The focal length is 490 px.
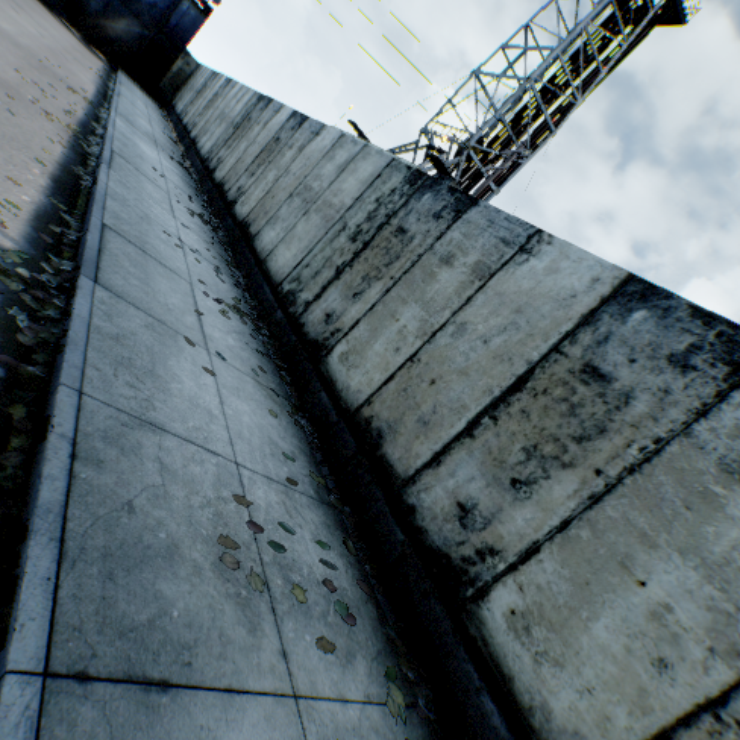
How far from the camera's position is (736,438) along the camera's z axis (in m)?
3.32

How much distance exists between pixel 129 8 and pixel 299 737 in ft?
116

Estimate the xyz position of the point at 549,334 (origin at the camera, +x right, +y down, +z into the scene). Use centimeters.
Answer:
(163, -32, 457)

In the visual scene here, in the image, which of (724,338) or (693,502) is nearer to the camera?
(693,502)

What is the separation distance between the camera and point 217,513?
10.7 feet

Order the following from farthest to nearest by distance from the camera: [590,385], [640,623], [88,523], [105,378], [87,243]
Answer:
[87,243], [590,385], [105,378], [640,623], [88,523]

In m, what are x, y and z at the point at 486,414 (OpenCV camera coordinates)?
(1.06, 0.42, 4.56)

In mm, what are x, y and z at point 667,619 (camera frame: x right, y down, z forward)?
(1808, 1525, 3060)

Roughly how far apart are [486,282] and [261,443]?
2938mm

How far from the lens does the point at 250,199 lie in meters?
11.5

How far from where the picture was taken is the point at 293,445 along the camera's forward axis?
520cm

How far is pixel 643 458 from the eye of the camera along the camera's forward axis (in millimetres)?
3586

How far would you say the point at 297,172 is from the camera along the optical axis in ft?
34.2

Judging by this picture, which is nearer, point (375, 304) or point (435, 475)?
point (435, 475)

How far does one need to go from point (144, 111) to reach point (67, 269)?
62.6ft

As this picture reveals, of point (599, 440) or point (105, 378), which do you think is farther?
point (599, 440)

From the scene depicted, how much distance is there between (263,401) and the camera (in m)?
5.49

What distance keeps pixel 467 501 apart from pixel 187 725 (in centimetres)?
279

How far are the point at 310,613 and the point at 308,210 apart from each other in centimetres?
757

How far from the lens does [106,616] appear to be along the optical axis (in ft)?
6.84

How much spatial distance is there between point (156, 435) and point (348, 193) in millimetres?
6280

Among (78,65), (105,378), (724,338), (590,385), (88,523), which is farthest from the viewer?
(78,65)

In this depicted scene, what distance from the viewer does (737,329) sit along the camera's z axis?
143 inches
